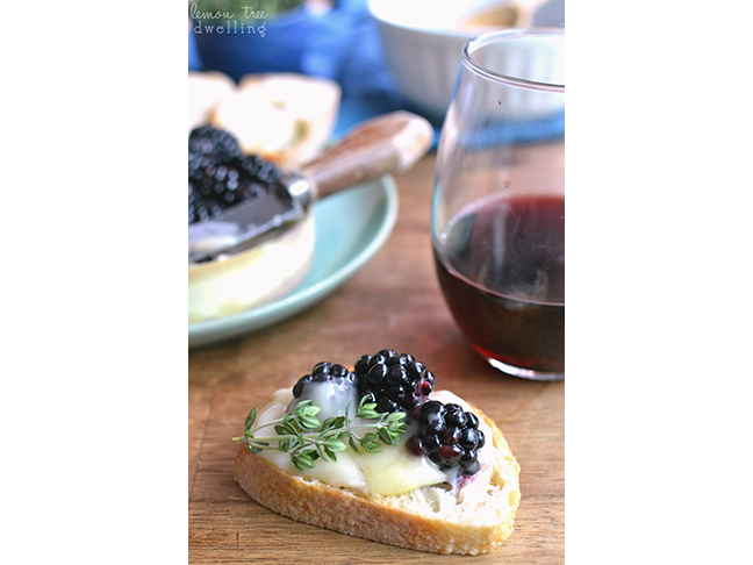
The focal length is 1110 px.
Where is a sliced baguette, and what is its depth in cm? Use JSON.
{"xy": [399, 514], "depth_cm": 31.0}
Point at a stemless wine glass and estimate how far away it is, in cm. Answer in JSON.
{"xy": [504, 202], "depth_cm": 35.3}
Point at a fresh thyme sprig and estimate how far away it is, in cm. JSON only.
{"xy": [323, 434], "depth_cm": 31.1}
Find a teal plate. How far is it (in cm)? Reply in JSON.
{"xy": [332, 257], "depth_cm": 45.1}
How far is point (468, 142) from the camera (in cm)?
35.5
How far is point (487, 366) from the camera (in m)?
0.381
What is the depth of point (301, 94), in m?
0.537
